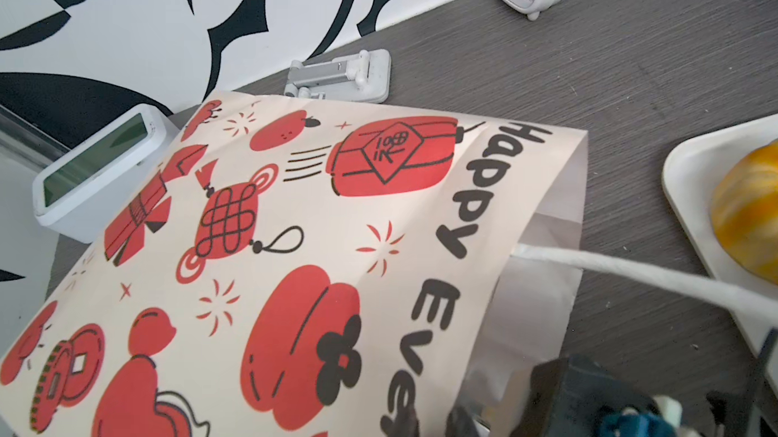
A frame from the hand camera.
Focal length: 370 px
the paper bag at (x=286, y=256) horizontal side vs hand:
Left
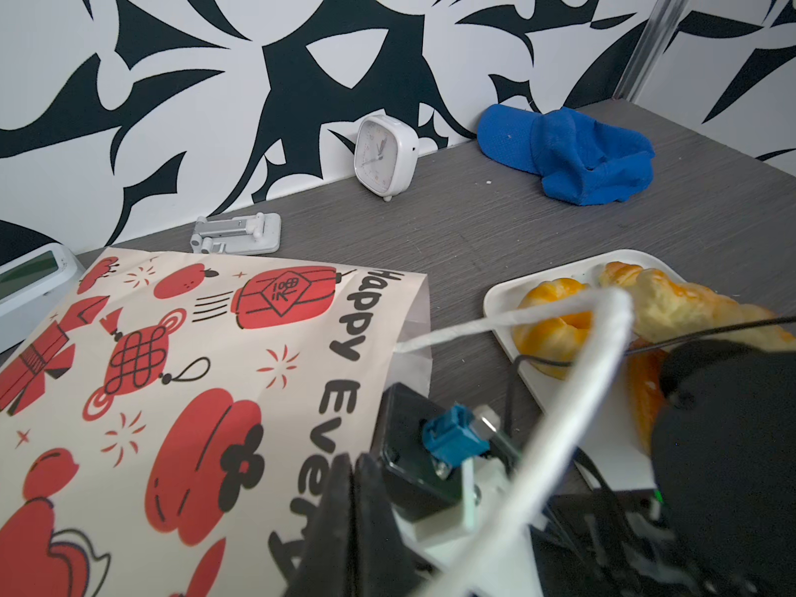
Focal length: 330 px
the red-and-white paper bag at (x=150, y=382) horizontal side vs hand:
Left
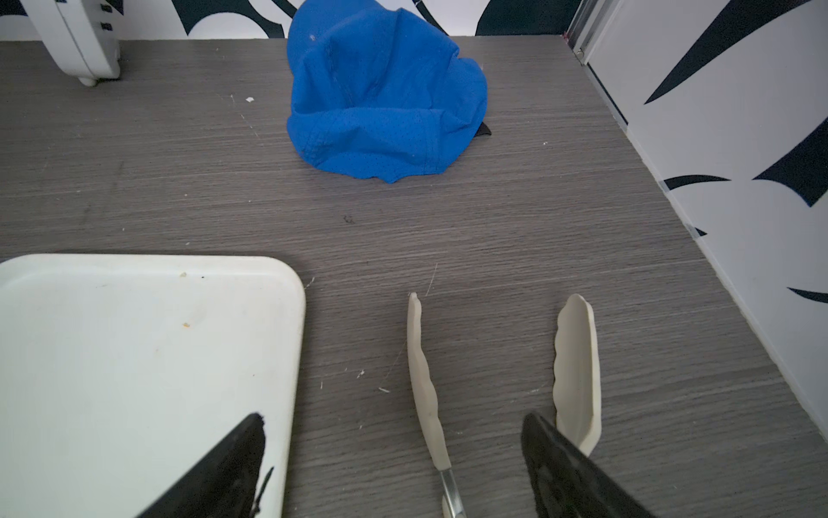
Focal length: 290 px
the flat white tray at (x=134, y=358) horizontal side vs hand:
Left
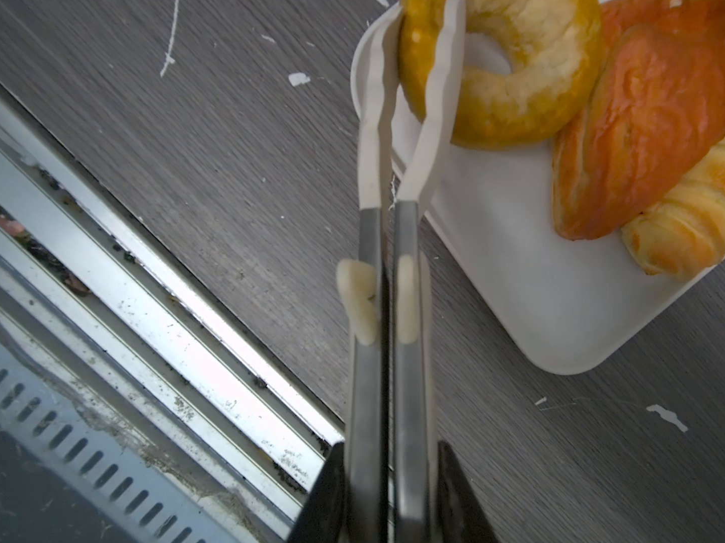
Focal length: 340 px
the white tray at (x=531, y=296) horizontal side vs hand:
Right
